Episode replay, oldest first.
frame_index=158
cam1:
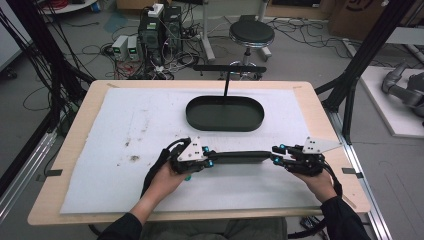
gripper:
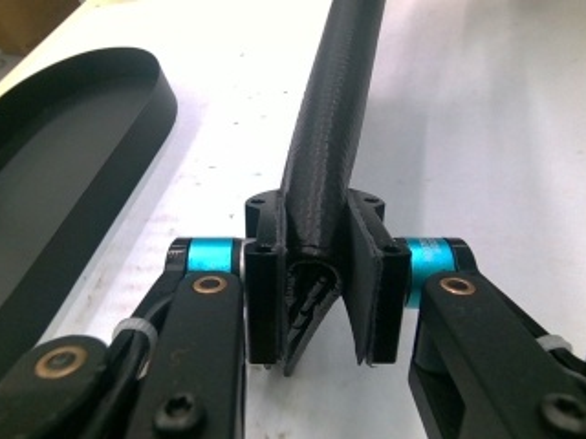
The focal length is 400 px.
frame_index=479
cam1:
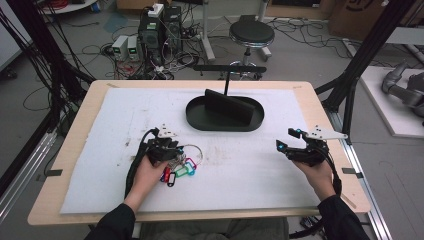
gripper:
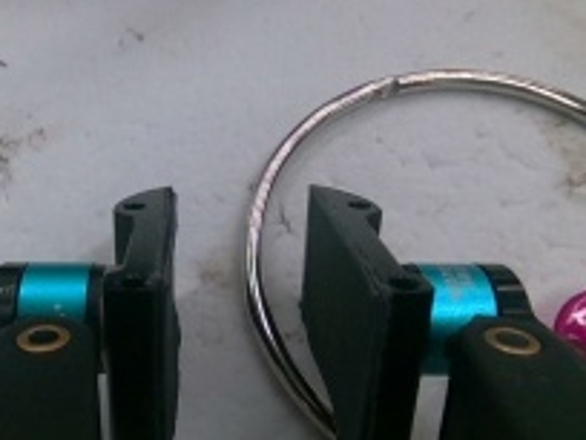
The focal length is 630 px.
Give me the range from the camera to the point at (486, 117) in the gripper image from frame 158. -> It's 0.225 m away.
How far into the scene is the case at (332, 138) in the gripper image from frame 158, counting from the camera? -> 0.129 m from the camera.
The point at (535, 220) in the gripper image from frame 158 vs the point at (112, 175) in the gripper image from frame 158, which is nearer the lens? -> It looks like the point at (535, 220) in the gripper image from frame 158 is nearer.
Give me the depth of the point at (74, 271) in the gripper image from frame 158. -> 0.211 m.
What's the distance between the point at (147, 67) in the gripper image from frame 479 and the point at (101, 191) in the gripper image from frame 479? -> Looks like 0.032 m.
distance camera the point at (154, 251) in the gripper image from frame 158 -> The depth is 0.216 m.
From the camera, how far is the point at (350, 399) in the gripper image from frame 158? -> Approximately 0.151 m.
